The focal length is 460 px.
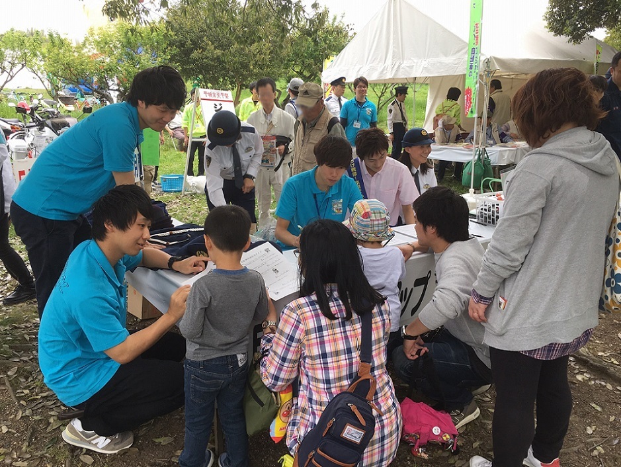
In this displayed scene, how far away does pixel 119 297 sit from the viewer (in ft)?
6.79

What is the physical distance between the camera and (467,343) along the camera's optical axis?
7.22 ft

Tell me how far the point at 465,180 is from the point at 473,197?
11.5 feet

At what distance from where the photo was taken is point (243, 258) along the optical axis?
2.32m

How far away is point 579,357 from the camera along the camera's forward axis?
3.04m

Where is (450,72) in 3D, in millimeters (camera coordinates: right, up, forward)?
(2145, 2476, 7008)

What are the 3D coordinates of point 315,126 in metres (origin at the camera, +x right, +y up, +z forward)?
(0.05, 1.04, 4.42)

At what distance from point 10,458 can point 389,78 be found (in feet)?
24.1

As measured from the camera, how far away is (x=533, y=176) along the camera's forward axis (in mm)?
1456

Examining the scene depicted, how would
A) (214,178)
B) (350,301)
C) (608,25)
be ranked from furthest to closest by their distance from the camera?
(608,25), (214,178), (350,301)

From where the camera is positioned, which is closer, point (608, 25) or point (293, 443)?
point (293, 443)

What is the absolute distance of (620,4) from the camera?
970 cm

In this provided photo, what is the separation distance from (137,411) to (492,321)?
157 cm

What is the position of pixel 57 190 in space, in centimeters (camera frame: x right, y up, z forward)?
(-132, 22, 238)

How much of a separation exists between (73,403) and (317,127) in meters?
3.21

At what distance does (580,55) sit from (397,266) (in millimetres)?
9391

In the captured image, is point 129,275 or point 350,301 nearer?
point 350,301

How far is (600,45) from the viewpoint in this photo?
362 inches

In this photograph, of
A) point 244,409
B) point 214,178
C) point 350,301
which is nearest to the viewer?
point 350,301

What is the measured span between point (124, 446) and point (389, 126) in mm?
7823

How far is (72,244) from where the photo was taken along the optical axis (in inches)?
100

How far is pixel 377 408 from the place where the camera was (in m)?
1.63

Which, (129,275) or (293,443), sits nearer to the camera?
(293,443)
